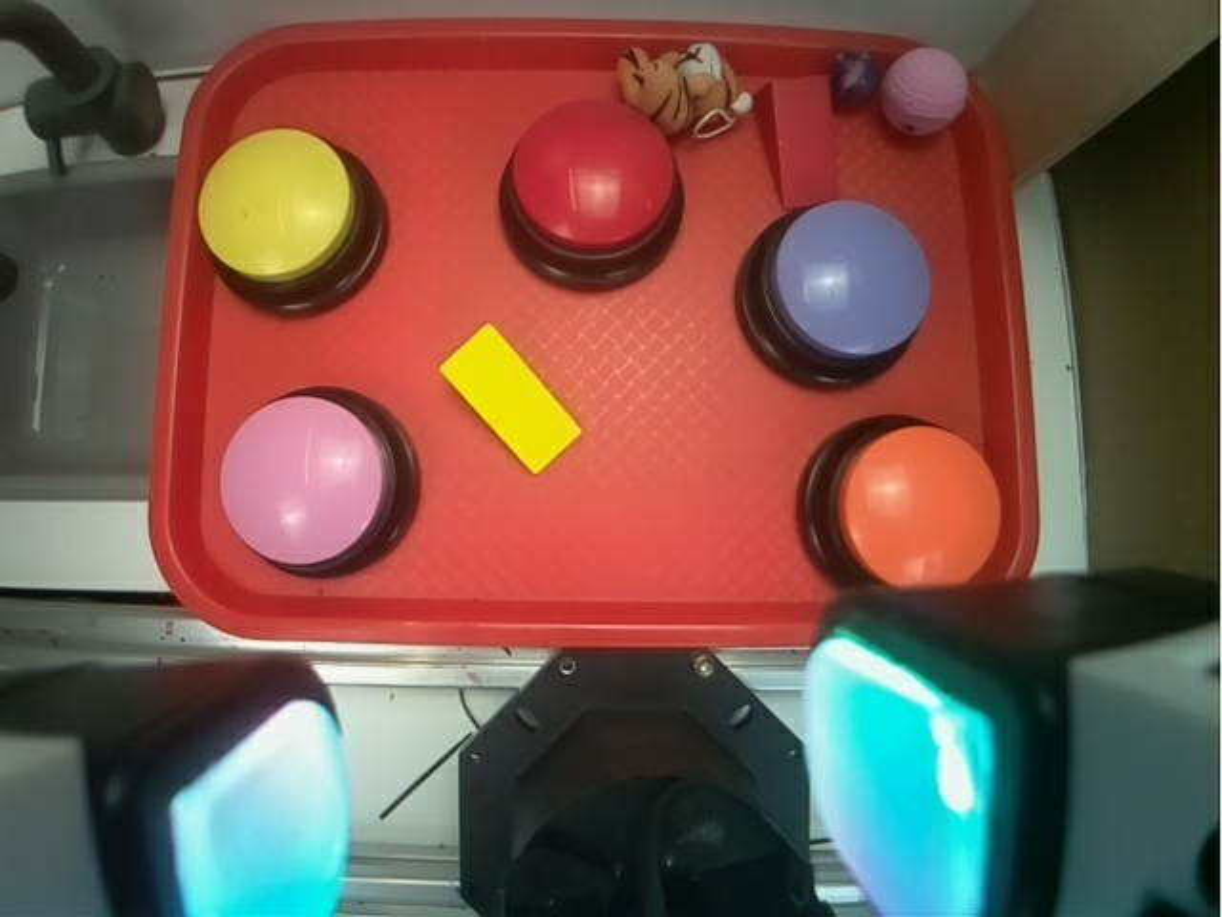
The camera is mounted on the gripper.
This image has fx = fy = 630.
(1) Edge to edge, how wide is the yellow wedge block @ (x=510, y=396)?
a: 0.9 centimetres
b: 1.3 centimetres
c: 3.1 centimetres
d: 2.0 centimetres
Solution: c
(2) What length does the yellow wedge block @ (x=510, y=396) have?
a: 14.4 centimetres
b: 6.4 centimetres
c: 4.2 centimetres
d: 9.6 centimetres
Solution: b
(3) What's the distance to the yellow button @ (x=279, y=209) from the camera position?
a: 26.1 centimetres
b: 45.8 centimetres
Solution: a
